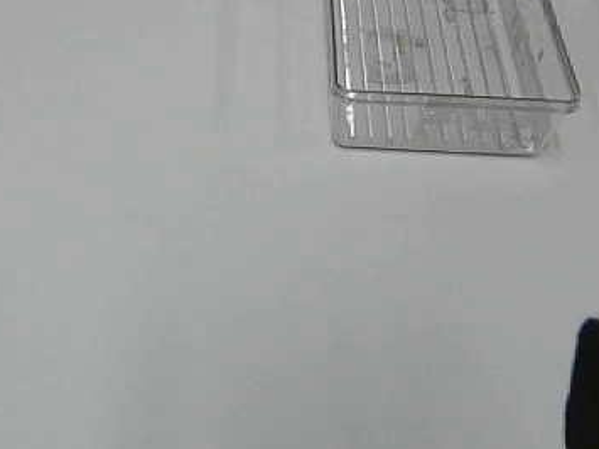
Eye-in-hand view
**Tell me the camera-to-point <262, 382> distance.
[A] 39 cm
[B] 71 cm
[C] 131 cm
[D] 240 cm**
A

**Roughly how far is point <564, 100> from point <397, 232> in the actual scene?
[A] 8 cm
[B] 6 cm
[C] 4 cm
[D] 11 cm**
D

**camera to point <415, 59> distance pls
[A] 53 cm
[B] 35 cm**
A

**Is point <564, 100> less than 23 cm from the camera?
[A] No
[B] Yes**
A

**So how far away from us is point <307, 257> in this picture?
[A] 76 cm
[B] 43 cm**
B

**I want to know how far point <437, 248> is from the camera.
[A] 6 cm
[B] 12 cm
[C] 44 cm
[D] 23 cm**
C

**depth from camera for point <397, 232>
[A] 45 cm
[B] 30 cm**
A

